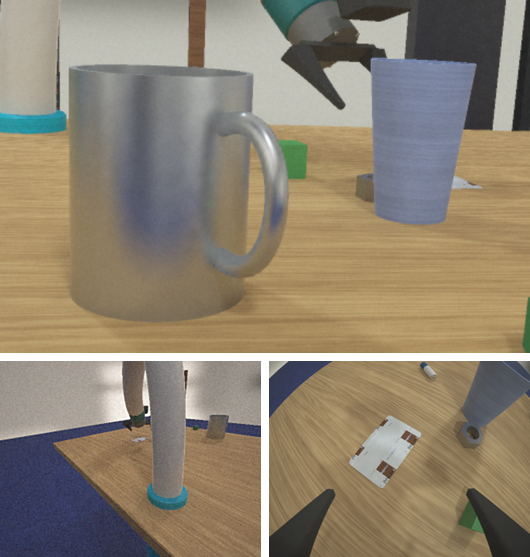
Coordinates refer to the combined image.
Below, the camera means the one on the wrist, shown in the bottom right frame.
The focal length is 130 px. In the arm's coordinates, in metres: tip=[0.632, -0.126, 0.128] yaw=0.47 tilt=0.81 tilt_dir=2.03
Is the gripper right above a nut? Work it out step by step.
Nut: pixel (473, 432)
Spot straight below the gripper: (400, 497)
Error right in the picture ≈ 0.104 m
Error up in the picture ≈ 0.082 m
Picture right, in the arm's axes = (cos(yaw), sin(yaw)) = (cos(0.47), sin(0.47)) = (0.892, 0.453)
Picture up, in the arm's axes = (-sin(yaw), cos(yaw)) = (-0.453, 0.892)
Move = error right * picture right + error up * picture up = 0.104 * (0.892, 0.453) + 0.082 * (-0.453, 0.892) = (0.056, 0.120) m
New position = tip + move = (0.632, -0.126) + (0.056, 0.120) = (0.688, -0.006) m
Distance to move = sqrt(0.056^2 + 0.120^2) = 0.132 m
Lined up (within 0.02 m)? 0.132 >= 0.02, so no
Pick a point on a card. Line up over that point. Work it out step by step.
Card: pixel (385, 450)
Spot straight below the gripper: (400, 497)
Error right in the picture ≈ -0.019 m
Error up in the picture ≈ 0.056 m
Picture right, in the arm's axes = (cos(yaw), sin(yaw)) = (cos(0.47), sin(0.47)) = (0.892, 0.453)
Picture up, in the arm's axes = (-sin(yaw), cos(yaw)) = (-0.453, 0.892)
Move = error right * picture right + error up * picture up = -0.019 * (0.892, 0.453) + 0.056 * (-0.453, 0.892) = (-0.042, 0.041) m
New position = tip + move = (0.632, -0.126) + (-0.042, 0.041) = (0.590, -0.085) m
Distance to move = sqrt((-0.042)^2 + 0.041^2) = 0.059 m
Lined up to begin with (within 0.02 m)? 0.059 >= 0.02, so no
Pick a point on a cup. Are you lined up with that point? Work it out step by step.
Cup: pixel (494, 390)
Spot straight below the gripper: (400, 497)
Error right in the picture ≈ 0.103 m
Error up in the picture ≈ 0.098 m
Picture right, in the arm's axes = (cos(yaw), sin(yaw)) = (cos(0.47), sin(0.47)) = (0.892, 0.453)
Picture up, in the arm's axes = (-sin(yaw), cos(yaw)) = (-0.453, 0.892)
Move = error right * picture right + error up * picture up = 0.103 * (0.892, 0.453) + 0.098 * (-0.453, 0.892) = (0.047, 0.134) m
New position = tip + move = (0.632, -0.126) + (0.047, 0.134) = (0.679, 0.008) m
Distance to move = sqrt(0.047^2 + 0.134^2) = 0.142 m
Lined up (within 0.02 m)? 0.142 >= 0.02, so no
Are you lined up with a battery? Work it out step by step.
Battery: pixel (428, 370)
Spot straight below the gripper: (400, 497)
Error right in the picture ≈ 0.055 m
Error up in the picture ≈ 0.213 m
Picture right, in the arm's axes = (cos(yaw), sin(yaw)) = (cos(0.47), sin(0.47)) = (0.892, 0.453)
Picture up, in the arm's axes = (-sin(yaw), cos(yaw)) = (-0.453, 0.892)
Move = error right * picture right + error up * picture up = 0.055 * (0.892, 0.453) + 0.213 * (-0.453, 0.892) = (-0.047, 0.215) m
New position = tip + move = (0.632, -0.126) + (-0.047, 0.215) = (0.585, 0.089) m
Distance to move = sqrt((-0.047)^2 + 0.215^2) = 0.220 m
Lined up (within 0.02 m)? 0.220 >= 0.02, so no
